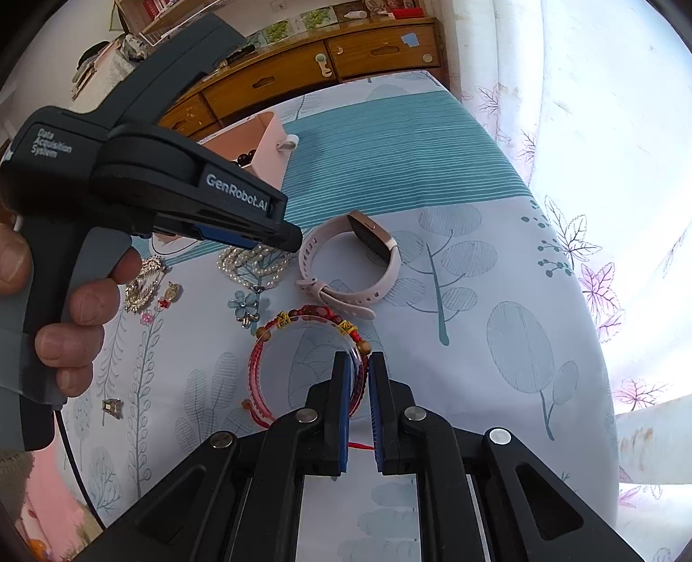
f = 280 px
camera-to-pearls at 255,265 distance (millimetres) ... 209
deeper of the wooden drawer cabinet at 300,72 and the surface at 455,138 ... wooden drawer cabinet at 300,72
closest to lens, the surface at 179,250 or the surface at 339,305 ... surface at 339,305
3D dist the pearls at 255,265 to the wooden drawer cabinet at 300,72 (millimetres) ... 852
